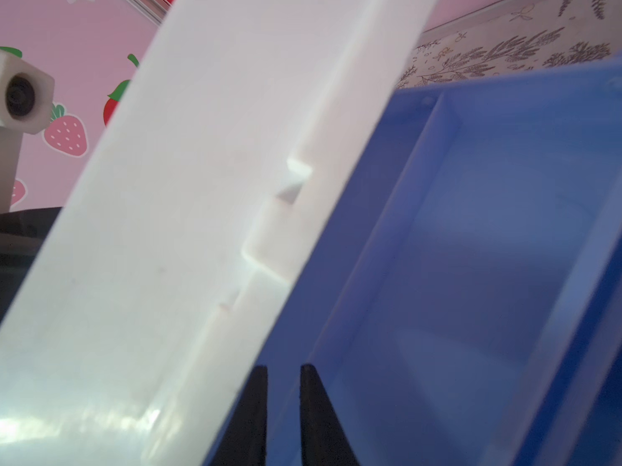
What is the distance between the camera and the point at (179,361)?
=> Approx. 0.074 m
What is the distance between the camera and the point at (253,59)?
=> Approx. 0.065 m
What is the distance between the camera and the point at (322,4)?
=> Approx. 0.065 m
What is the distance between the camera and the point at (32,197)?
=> Approx. 0.461 m
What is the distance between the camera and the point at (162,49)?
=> Approx. 0.062 m
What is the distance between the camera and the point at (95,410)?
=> Approx. 0.071 m
